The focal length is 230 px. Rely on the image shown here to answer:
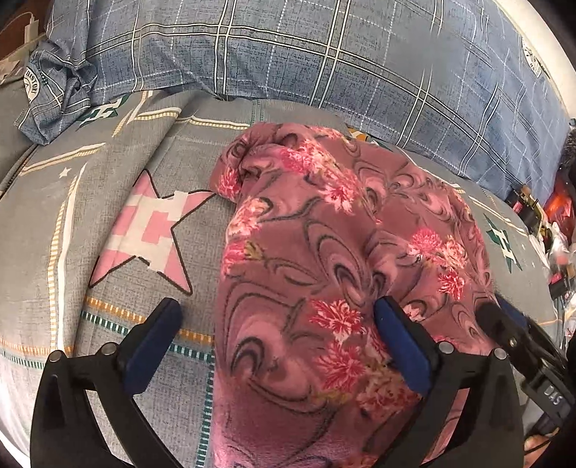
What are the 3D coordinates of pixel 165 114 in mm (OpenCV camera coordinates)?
(-129, -127, 192)

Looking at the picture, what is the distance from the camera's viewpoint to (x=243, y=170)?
13.8 cm

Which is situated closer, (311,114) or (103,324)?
(103,324)

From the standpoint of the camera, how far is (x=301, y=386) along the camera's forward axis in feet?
0.222

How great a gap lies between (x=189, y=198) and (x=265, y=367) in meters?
0.125

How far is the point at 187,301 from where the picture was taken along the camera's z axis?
11.0cm

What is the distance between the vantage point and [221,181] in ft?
0.471

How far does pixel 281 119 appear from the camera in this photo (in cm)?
26.8

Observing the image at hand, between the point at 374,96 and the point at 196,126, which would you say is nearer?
the point at 196,126

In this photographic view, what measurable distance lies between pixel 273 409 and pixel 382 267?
0.090m

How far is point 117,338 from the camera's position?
0.085 m

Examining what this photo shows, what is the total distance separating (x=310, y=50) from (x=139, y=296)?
0.369m

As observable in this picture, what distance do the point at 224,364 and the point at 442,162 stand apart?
465 mm

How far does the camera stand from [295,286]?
88 mm

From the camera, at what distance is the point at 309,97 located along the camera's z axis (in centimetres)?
30.7

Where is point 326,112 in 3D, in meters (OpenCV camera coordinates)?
(0.059, -0.185, 0.310)

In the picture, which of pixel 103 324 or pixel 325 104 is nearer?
pixel 103 324

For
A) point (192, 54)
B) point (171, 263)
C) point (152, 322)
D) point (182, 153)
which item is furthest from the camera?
point (192, 54)

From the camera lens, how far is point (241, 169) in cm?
14.0

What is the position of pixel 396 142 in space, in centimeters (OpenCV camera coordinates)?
(18.8, -15.8, 34.0)

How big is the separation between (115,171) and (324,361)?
0.189m

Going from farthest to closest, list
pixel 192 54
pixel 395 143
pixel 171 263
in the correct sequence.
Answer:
pixel 395 143, pixel 192 54, pixel 171 263

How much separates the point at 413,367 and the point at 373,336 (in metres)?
0.029
